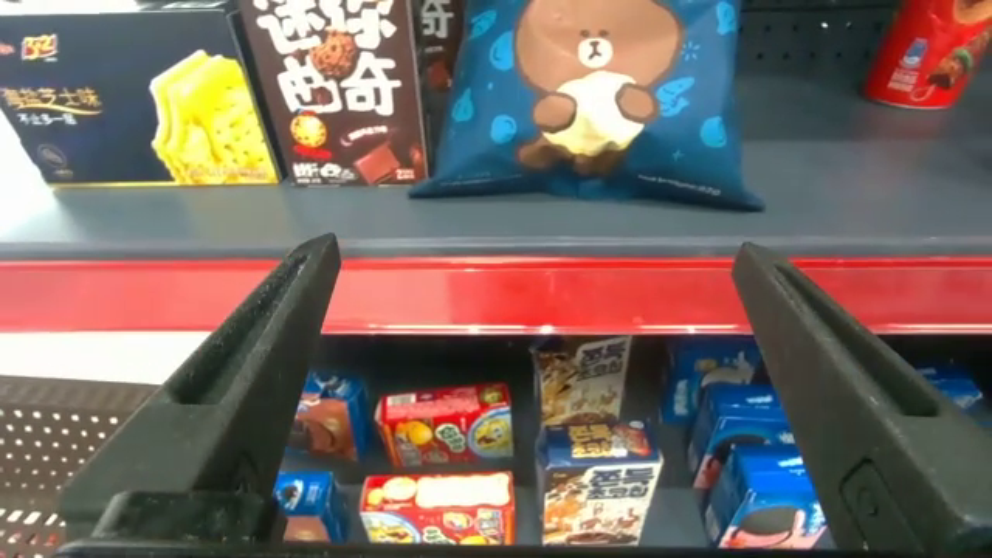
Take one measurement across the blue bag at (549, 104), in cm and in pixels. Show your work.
Real size ≈ 15.4 cm
Endpoints: (450, 104), (732, 104)
Size in the image = 732 - 450 = 282 px
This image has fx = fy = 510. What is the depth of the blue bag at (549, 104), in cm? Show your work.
Depth = focal length * real size / size in the image = 510 * 15.4 / 282 = 27.9 cm
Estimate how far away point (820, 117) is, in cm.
40.9
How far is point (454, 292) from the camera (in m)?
0.276
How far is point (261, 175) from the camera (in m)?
0.340
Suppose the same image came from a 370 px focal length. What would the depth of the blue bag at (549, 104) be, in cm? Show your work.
Depth = focal length * real size / size in the image = 370 * 15.4 / 282 = 20.2 cm
